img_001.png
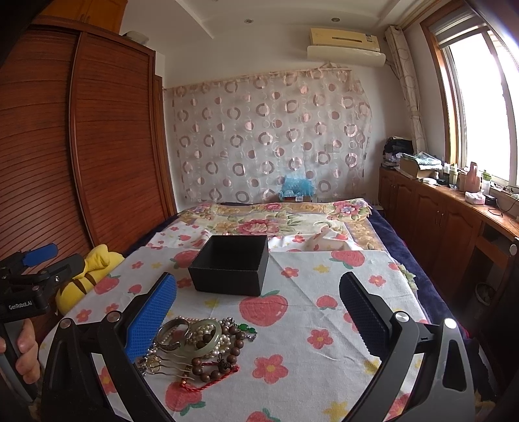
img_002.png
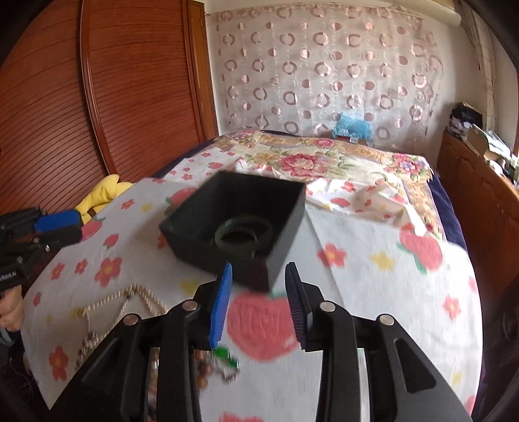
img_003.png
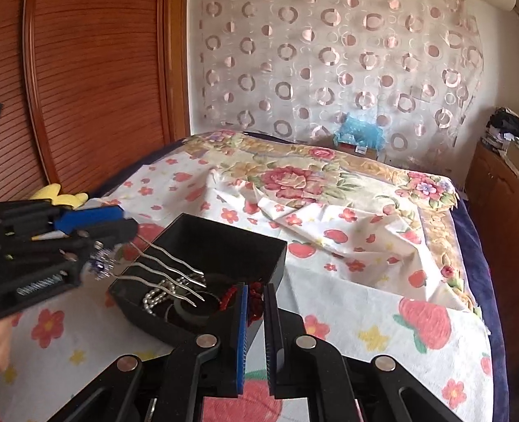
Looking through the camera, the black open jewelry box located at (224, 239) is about 27.5 cm away.
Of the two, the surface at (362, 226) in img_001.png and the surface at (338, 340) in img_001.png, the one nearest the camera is the surface at (338, 340) in img_001.png.
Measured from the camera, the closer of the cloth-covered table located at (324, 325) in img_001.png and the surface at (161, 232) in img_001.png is the cloth-covered table located at (324, 325) in img_001.png.
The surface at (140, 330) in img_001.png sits 6.6 cm from the camera.
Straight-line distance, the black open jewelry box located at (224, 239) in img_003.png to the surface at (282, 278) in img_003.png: 7.7 cm.
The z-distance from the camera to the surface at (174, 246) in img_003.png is 27.7 cm.
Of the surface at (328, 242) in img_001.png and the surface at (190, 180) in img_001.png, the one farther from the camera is the surface at (190, 180) in img_001.png.
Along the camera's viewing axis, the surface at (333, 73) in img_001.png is 165.2 cm out.
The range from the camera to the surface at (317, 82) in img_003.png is 175.1 cm.
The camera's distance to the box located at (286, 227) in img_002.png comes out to 18.3 cm.
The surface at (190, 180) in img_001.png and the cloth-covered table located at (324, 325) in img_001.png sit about 237.6 cm from each other.
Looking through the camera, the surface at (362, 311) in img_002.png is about 16.3 cm away.
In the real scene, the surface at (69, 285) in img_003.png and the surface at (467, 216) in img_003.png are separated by 130.7 cm, point to point.
